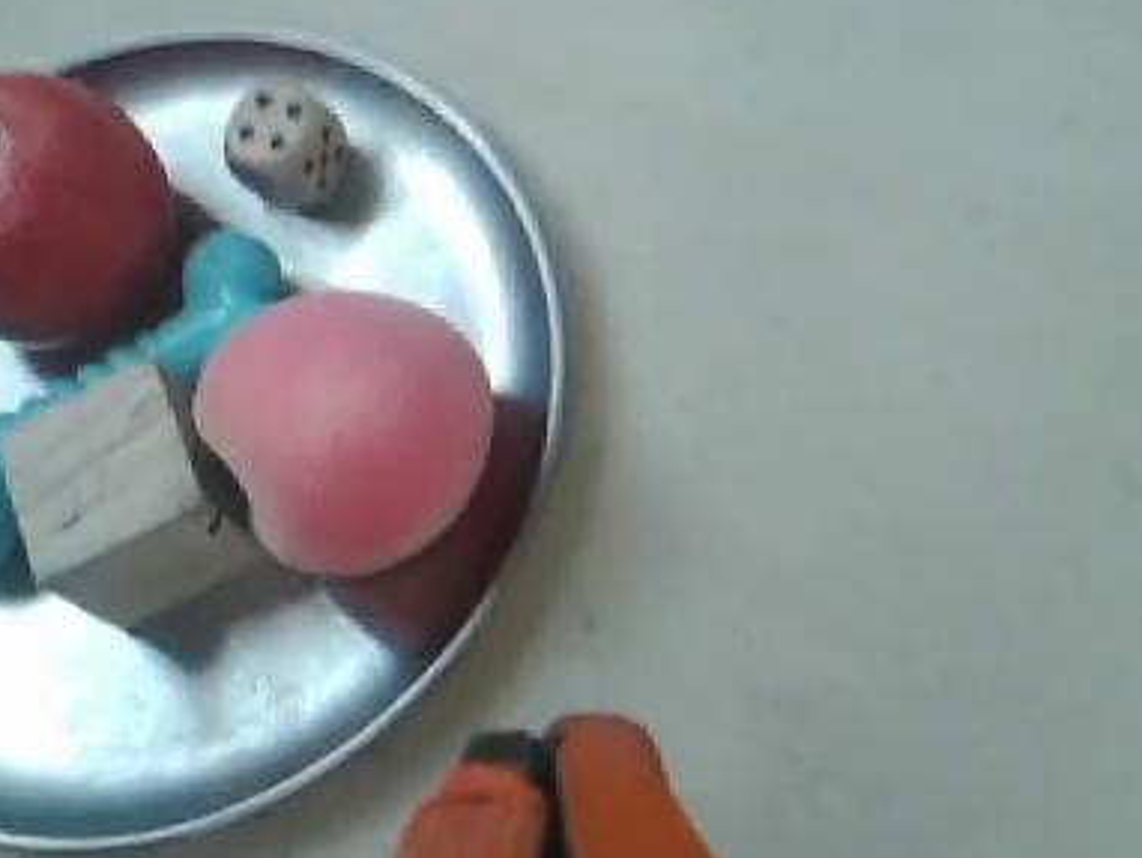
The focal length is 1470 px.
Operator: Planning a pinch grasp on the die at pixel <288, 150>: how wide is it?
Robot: 4.0 centimeters.
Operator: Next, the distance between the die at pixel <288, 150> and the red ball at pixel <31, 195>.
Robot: 7.7 centimeters.
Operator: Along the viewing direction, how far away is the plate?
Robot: 43.6 centimeters.
